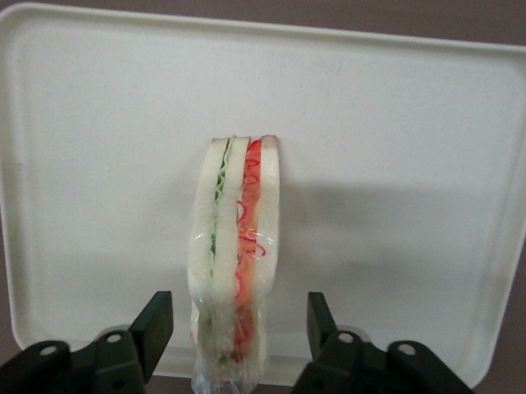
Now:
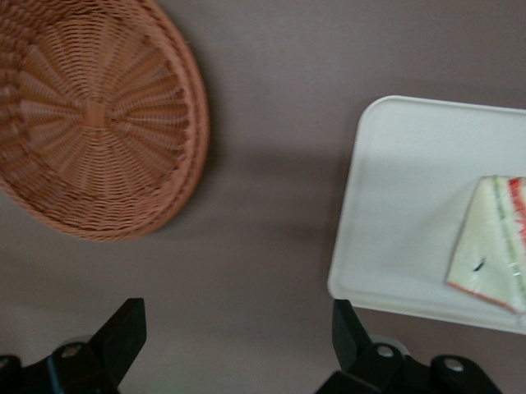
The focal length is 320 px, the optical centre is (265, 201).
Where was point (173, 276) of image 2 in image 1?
out of view
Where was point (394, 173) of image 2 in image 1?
[79, 141]
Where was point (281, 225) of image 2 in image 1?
out of view
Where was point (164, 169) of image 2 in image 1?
out of view
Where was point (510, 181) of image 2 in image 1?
[251, 144]
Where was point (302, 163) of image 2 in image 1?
out of view
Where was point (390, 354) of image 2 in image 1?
on the gripper
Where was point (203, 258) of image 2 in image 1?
out of view
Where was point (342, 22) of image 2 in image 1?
out of view
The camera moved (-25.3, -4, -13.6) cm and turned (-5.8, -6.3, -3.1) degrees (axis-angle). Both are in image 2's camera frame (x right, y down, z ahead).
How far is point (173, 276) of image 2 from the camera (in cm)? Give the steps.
In image 1: out of view, so can't triangulate
Depth by eye ≈ 45.2 cm
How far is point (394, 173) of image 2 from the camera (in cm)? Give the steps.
In image 1: (79, 141)
Lens distortion: small
Without the rotation = (79, 141) rotated by (5.8, 6.3, 3.1) degrees = (124, 102)
Parallax in x = 124 - 394 = -270 px
Pixels from centre = 124 - 265 = -141 px
Depth = (focal length × move right - pixels from centre × move ahead) / parallax = (320 × (-25.3) - (-141) × (-13.6)) / (-270) = (-8096 - 1917.6) / (-270) = -10013.6 / (-270) = 37.1 cm
